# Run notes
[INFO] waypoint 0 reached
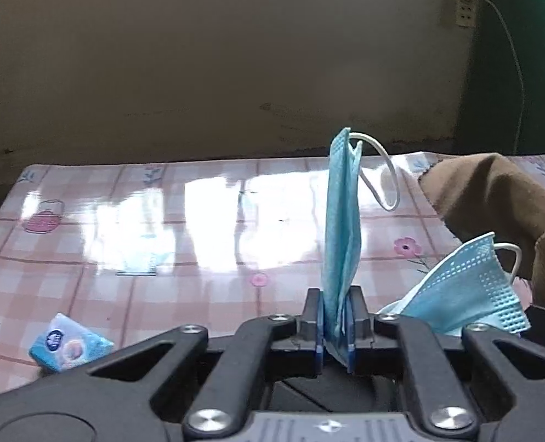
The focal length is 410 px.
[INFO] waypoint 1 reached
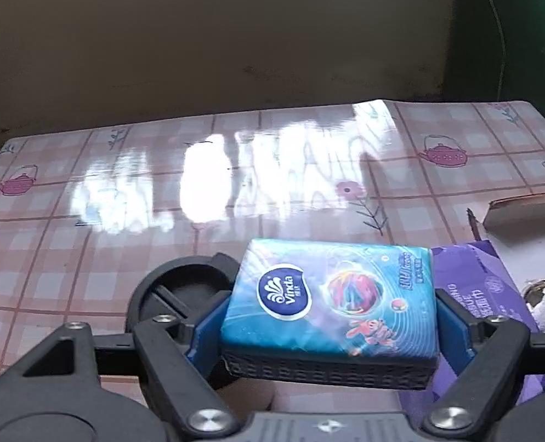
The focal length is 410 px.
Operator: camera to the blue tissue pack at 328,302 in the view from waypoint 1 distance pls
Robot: about 126 millimeters
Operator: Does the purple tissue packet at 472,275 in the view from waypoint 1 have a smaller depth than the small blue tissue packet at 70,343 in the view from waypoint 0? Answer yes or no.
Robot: yes
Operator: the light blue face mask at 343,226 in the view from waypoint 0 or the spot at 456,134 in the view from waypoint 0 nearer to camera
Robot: the light blue face mask at 343,226 in the view from waypoint 0
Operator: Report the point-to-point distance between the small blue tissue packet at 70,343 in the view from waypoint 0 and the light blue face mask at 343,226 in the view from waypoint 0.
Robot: about 269 millimeters
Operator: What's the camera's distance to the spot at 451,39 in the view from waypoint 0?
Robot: about 969 millimeters
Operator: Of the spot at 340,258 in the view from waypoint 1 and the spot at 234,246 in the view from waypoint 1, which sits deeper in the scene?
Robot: the spot at 234,246 in the view from waypoint 1
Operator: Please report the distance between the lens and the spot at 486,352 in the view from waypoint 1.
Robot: about 78 millimeters
